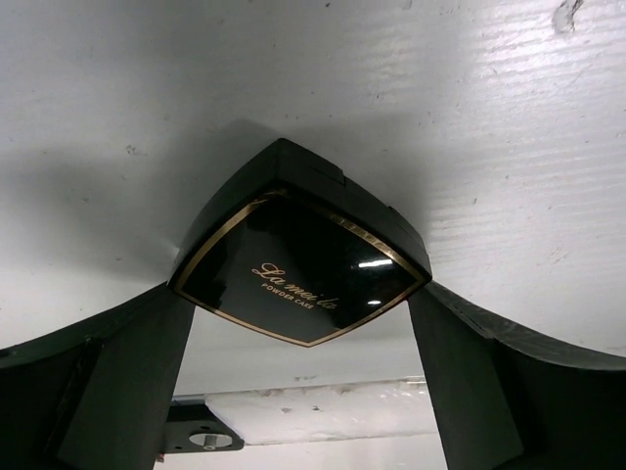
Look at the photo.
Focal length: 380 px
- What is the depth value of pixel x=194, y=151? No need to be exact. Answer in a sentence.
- It's 4 inches away.
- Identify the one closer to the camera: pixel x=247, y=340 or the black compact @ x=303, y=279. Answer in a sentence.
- The black compact @ x=303, y=279 is the nearer one.
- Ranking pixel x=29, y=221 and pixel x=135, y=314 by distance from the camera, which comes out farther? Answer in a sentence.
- The farther one is pixel x=29, y=221.
